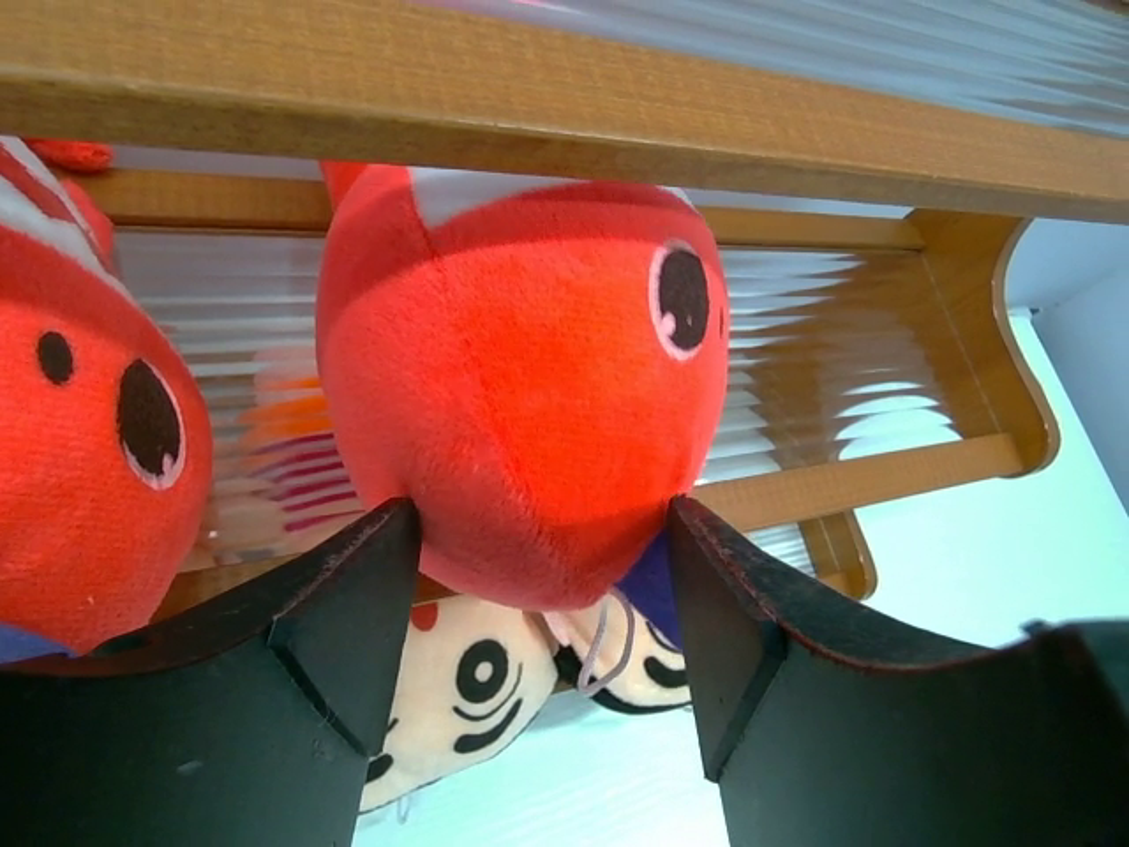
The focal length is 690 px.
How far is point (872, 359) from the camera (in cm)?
38.6
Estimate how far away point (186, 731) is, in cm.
6.2
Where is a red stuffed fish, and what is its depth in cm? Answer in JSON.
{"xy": [523, 330], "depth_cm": 12.0}
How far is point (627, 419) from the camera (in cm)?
12.8
